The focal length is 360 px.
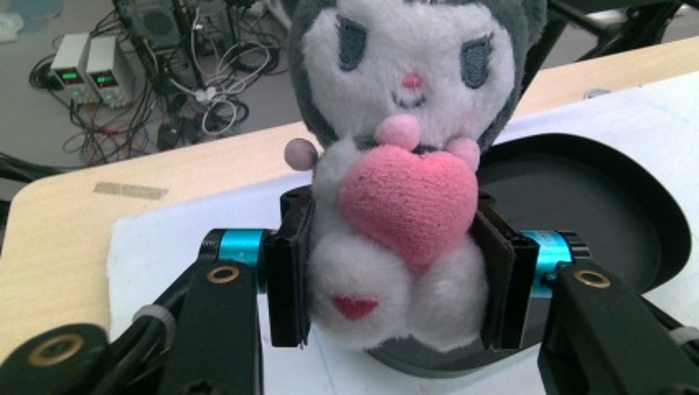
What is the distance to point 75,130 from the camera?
1.25m

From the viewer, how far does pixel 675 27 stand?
184.2 cm

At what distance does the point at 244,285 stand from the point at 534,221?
30.4 cm

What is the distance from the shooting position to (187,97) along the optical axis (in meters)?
1.30

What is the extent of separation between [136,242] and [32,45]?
185.5 centimetres

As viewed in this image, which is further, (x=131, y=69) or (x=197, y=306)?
(x=131, y=69)

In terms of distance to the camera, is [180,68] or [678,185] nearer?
[678,185]

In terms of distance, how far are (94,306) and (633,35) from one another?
5.250 feet

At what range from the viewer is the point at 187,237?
11.36 inches

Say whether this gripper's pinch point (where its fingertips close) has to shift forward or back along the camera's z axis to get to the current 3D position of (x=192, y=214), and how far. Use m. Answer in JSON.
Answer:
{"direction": "forward", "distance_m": 0.188}

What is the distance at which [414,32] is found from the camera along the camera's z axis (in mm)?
64

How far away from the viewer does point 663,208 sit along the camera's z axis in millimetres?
302

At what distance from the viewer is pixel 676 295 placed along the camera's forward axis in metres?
0.28

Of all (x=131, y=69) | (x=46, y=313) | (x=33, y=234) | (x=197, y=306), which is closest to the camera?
(x=197, y=306)

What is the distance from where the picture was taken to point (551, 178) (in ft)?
1.12

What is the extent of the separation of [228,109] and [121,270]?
1.14m

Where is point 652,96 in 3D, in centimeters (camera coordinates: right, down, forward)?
(36.1, -12.1, 42.5)

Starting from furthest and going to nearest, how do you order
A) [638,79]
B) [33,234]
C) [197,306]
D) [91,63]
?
1. [91,63]
2. [638,79]
3. [33,234]
4. [197,306]

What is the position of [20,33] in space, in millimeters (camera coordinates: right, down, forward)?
(-1451, -722, 1569)

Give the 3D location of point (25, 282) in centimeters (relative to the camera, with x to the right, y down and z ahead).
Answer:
(-25.4, 6.6, 27.7)

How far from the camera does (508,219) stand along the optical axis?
1.023 feet

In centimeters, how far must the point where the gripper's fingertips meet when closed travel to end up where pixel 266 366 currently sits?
17.4

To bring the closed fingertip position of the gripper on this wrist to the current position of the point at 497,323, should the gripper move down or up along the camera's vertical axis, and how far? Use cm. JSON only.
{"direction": "down", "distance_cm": 2.0}

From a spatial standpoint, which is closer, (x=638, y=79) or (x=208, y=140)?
(x=638, y=79)

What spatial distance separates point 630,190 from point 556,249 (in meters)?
0.33

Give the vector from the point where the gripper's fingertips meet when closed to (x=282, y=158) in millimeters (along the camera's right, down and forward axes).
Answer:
(-78, -47, 252)
